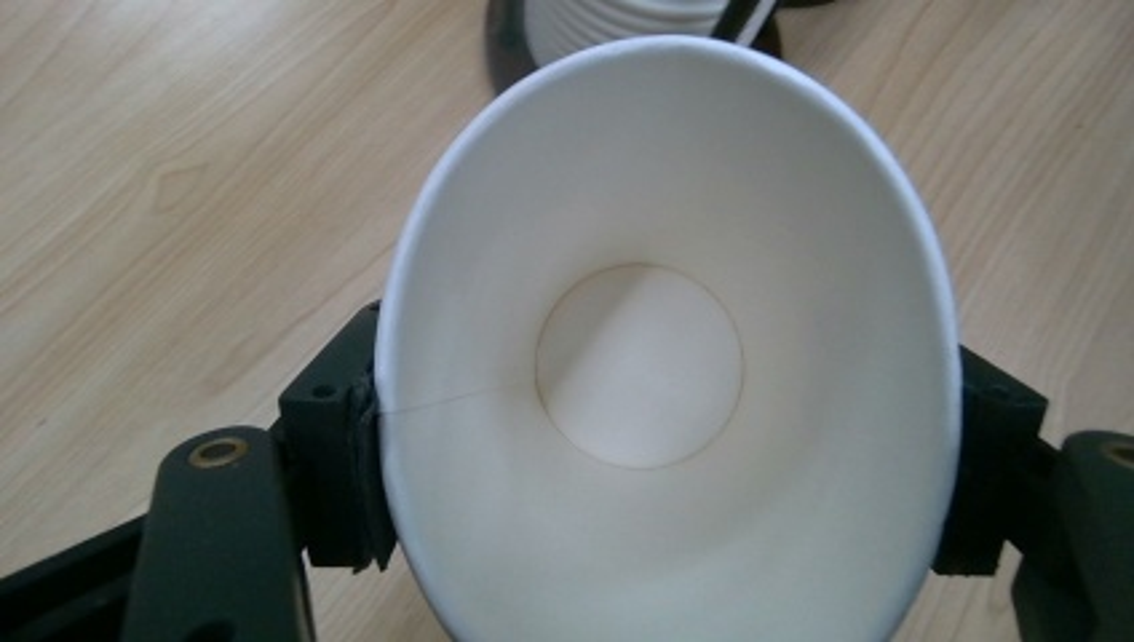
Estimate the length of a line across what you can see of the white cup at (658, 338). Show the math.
True size ≈ 7.0 cm
Edges: (378, 338), (956, 338)
Size in pixels = 956 - 378 = 578 px
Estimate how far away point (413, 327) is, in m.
0.076
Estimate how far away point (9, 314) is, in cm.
17.1
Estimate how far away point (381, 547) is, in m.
0.072
